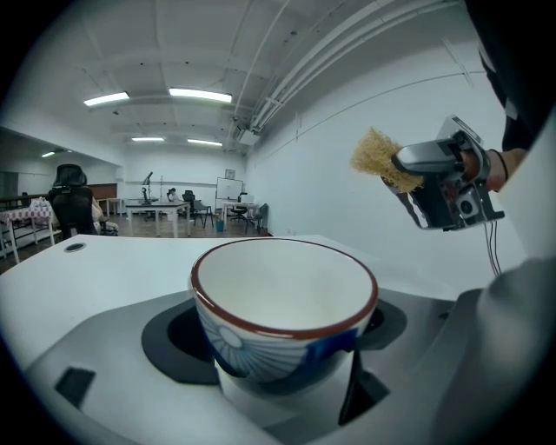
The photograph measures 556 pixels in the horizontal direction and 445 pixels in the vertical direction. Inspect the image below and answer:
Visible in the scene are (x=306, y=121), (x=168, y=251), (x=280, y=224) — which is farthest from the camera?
(x=280, y=224)

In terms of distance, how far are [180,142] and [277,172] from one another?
450.9cm

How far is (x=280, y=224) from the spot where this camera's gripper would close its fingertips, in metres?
2.706

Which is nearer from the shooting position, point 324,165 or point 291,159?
point 324,165

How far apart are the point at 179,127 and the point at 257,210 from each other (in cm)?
420.6

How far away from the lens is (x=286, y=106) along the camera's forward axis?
2.520m

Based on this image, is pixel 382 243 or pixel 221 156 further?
pixel 221 156

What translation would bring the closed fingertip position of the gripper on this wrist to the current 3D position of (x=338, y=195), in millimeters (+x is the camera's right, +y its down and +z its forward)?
(708, -357, 1407)

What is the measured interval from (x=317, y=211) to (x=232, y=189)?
449.0 centimetres

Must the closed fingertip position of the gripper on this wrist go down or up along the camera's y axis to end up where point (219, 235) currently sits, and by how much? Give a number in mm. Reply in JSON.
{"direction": "down", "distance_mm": 290}

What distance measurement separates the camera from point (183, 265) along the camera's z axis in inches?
7.97

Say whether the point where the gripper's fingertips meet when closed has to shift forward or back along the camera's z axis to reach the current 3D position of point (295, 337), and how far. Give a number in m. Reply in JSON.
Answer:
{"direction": "back", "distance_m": 0.053}

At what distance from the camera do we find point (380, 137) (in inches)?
4.24

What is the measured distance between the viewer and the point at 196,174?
4.862 m

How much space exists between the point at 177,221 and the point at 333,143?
4789 mm

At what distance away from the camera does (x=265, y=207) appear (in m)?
3.484

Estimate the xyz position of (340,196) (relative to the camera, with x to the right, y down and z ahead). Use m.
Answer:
(0.732, -0.286, 1.479)

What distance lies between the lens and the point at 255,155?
14.405 ft

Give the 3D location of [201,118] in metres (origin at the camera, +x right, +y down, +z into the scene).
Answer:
(-2.478, -3.258, 3.193)

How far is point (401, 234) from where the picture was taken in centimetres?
88.7

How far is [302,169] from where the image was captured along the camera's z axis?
212.0cm

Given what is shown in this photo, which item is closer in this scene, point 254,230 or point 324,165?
point 324,165

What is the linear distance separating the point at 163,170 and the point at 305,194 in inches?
228.82

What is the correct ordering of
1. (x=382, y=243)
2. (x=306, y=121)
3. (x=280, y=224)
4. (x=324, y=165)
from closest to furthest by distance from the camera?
1. (x=382, y=243)
2. (x=324, y=165)
3. (x=306, y=121)
4. (x=280, y=224)

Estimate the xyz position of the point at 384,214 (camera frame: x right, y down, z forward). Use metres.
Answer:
(0.971, -0.060, 1.033)

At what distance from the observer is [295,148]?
7.467 feet

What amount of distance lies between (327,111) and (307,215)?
1616mm
